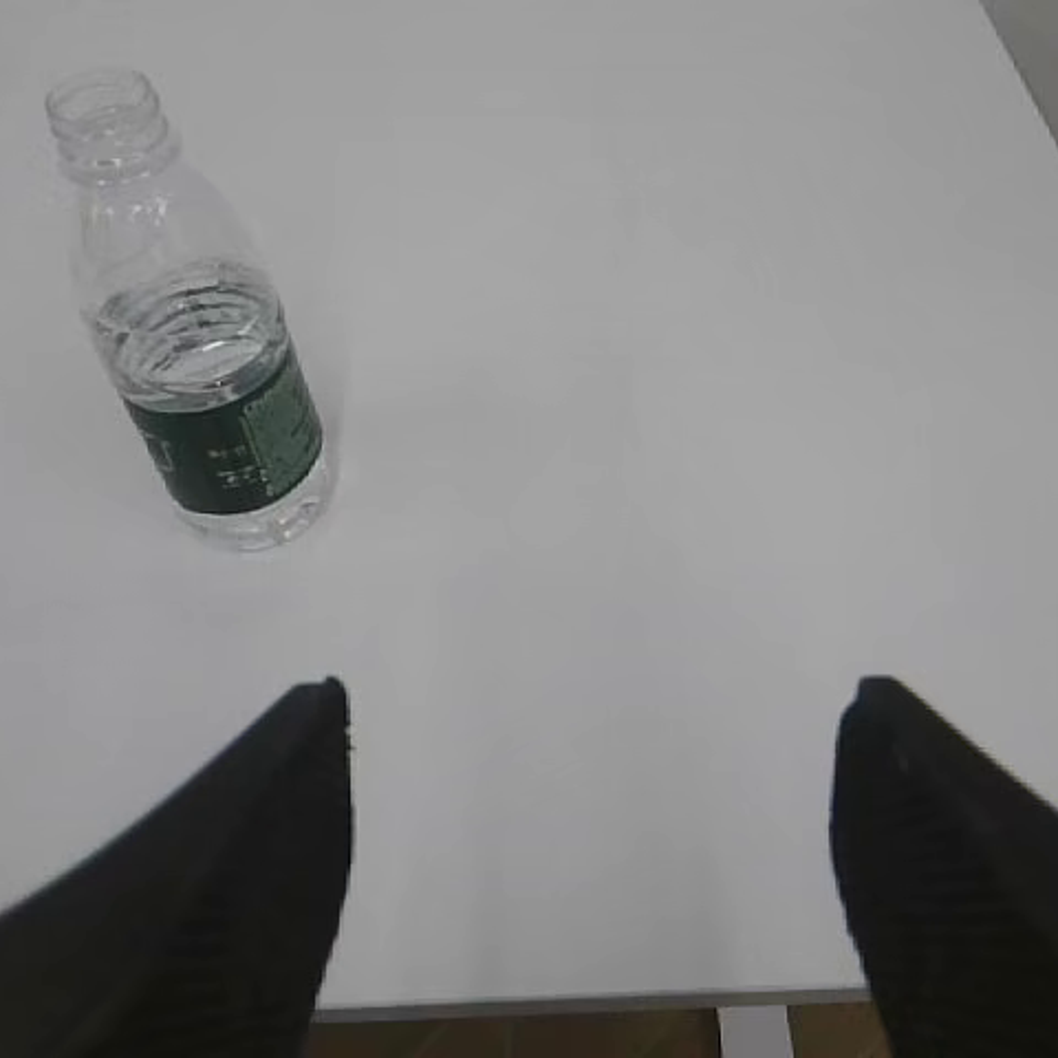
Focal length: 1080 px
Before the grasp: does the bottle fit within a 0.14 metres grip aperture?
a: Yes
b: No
a
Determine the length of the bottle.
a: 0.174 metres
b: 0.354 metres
a
